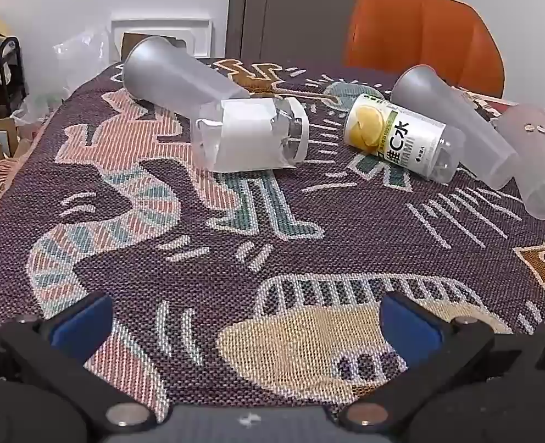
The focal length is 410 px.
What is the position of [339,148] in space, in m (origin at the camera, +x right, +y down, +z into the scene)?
(0.076, -0.081, 0.452)

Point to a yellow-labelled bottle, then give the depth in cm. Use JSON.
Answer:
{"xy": [398, 136], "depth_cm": 40.4}

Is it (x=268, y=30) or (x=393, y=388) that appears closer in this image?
(x=393, y=388)

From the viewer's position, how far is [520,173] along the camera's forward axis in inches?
16.41

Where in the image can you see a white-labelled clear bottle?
[250,142]

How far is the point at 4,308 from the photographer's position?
231 millimetres

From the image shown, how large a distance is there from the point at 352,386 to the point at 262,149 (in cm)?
21.9

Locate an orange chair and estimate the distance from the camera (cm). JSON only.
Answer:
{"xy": [423, 34], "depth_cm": 92.2}

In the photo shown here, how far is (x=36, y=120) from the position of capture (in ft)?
4.611

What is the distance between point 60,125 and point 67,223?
190 mm

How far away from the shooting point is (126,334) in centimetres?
23.4

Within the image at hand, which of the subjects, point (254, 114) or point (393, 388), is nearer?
point (393, 388)

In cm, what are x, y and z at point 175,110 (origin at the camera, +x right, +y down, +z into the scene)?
(-11.1, -12.8, 45.0)

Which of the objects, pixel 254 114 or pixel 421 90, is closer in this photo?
pixel 254 114

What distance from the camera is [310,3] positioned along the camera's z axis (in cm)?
165.6

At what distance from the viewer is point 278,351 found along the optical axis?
248 millimetres

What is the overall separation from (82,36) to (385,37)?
127.0 centimetres

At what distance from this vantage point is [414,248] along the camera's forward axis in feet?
1.121

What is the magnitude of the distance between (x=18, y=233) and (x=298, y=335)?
0.232 m

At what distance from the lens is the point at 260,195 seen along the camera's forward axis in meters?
0.367
